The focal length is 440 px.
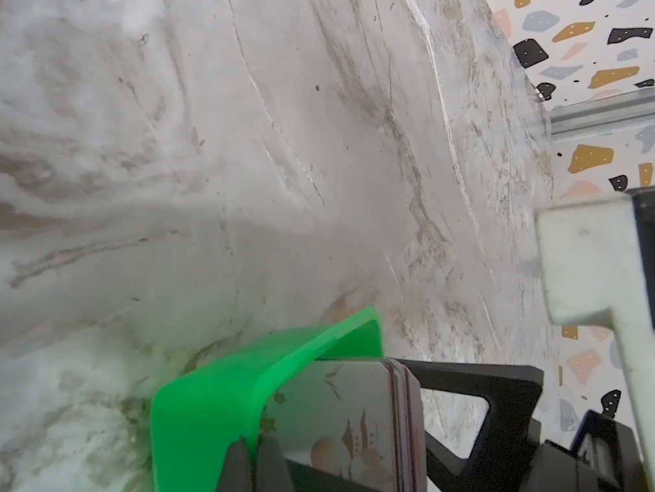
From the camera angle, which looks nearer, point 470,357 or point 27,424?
point 27,424

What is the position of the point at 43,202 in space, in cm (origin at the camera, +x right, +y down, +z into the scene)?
(-7.8, -1.1, 10.7)

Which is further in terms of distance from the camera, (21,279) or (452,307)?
(452,307)

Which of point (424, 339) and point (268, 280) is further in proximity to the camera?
point (424, 339)

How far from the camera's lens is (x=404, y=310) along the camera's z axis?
0.279m

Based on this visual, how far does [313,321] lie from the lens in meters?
0.205

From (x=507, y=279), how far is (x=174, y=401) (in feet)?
1.347

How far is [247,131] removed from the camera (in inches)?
6.86

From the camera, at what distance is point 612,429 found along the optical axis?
0.579 feet

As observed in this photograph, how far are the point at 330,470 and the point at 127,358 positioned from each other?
73mm

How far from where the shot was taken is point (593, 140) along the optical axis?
713 millimetres

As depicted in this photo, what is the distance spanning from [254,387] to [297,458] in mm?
61

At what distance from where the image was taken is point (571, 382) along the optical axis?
676mm

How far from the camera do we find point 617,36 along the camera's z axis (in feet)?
1.846

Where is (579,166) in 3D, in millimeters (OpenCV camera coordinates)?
(364, -112, 718)

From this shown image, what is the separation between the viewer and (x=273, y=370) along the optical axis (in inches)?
4.31

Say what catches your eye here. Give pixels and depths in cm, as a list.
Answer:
- cards (350,416): 14.6 cm

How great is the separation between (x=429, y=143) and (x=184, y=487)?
0.274 metres
